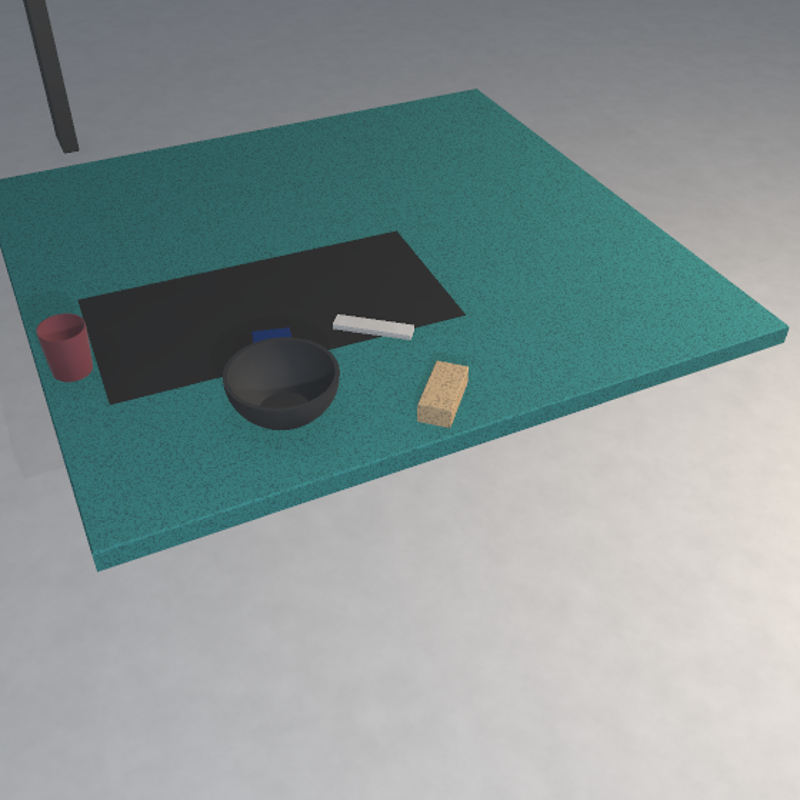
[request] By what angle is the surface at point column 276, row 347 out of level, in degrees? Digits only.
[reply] 80
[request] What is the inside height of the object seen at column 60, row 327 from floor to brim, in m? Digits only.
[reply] 0.05
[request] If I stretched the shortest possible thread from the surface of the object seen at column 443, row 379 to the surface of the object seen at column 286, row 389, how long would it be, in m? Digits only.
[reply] 0.09
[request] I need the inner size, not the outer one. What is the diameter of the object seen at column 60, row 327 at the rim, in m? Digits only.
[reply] 0.05
